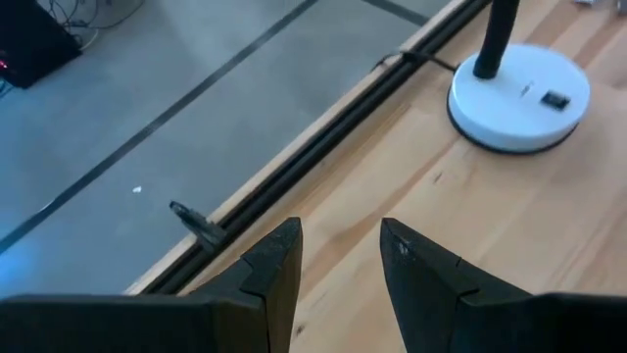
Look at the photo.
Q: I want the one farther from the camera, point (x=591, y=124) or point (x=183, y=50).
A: Point (x=183, y=50)
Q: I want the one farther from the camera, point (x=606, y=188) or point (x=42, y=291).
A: Point (x=42, y=291)
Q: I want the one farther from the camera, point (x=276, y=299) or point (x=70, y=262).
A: Point (x=70, y=262)
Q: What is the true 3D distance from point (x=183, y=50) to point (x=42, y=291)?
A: 1.45 m
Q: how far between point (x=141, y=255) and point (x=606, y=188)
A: 1.49 m
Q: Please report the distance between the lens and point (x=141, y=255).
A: 1.34 m
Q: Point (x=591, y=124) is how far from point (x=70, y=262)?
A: 1.79 m
